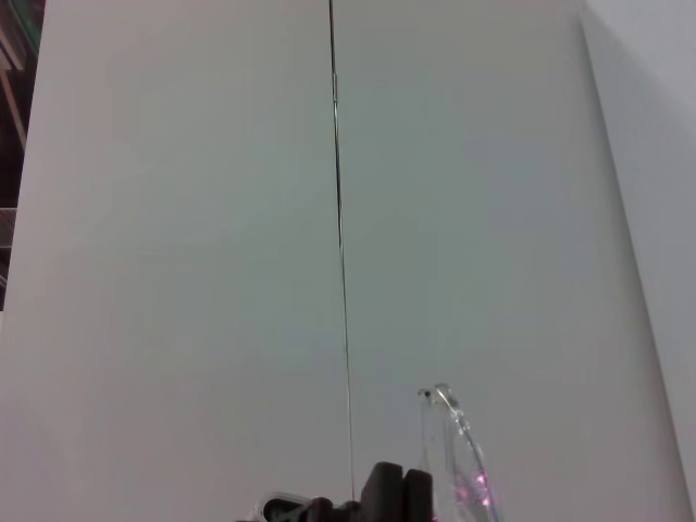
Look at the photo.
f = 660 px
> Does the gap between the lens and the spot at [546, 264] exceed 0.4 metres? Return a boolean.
True
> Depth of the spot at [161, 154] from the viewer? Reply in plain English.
The spot at [161, 154] has a depth from the camera of 0.877 metres.
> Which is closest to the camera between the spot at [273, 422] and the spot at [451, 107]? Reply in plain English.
Of the two, the spot at [273, 422] and the spot at [451, 107], the one nearest the camera is the spot at [273, 422].
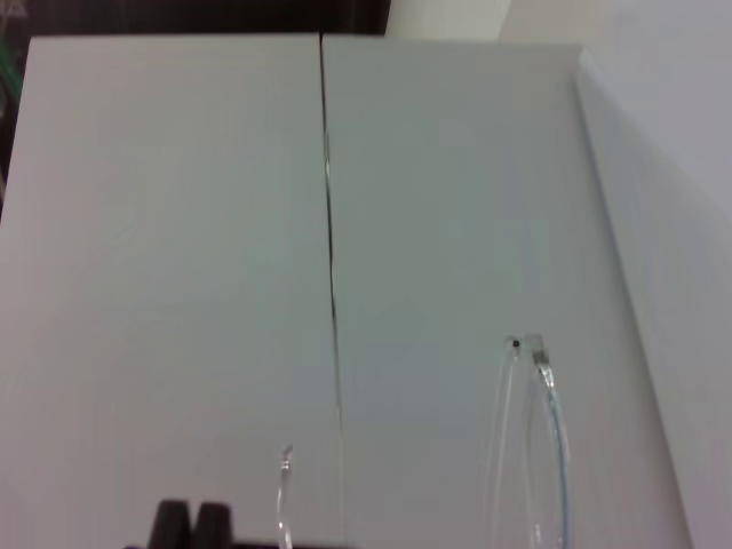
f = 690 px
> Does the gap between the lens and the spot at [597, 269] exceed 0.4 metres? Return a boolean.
True
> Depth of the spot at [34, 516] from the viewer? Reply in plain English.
The spot at [34, 516] has a depth from the camera of 0.748 metres.
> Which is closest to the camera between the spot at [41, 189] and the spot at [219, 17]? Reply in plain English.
Of the two, the spot at [41, 189] and the spot at [219, 17], the one nearest the camera is the spot at [41, 189].
